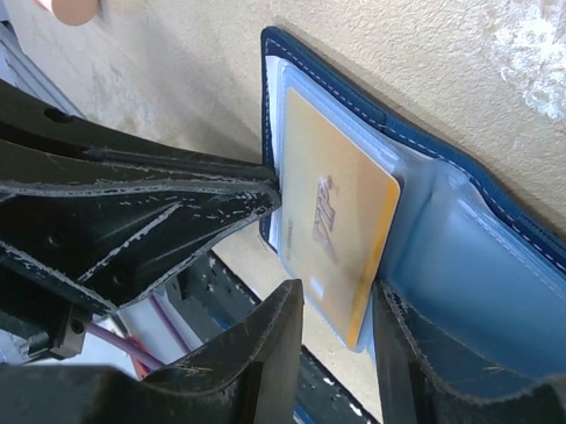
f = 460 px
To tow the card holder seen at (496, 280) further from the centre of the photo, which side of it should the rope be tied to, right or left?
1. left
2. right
2.
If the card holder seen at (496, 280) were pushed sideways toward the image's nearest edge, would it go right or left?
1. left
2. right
2.
